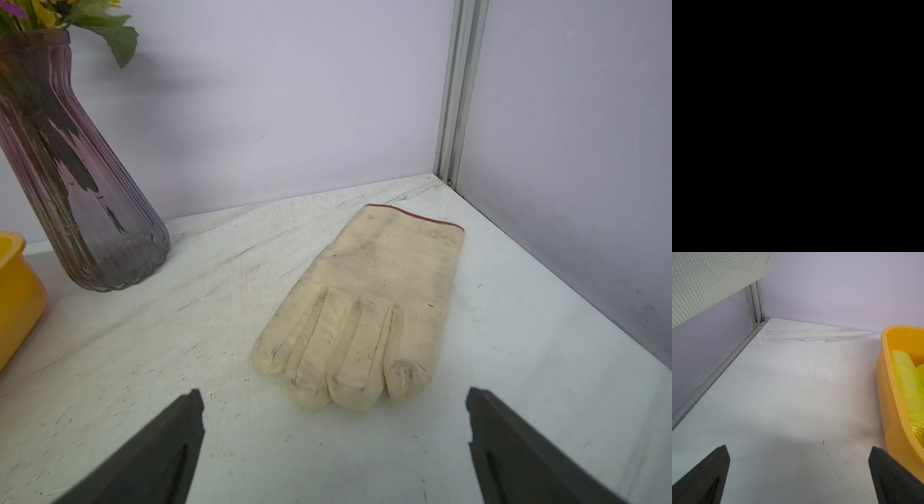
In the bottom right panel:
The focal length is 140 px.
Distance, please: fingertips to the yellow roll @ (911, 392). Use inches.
6.1 inches
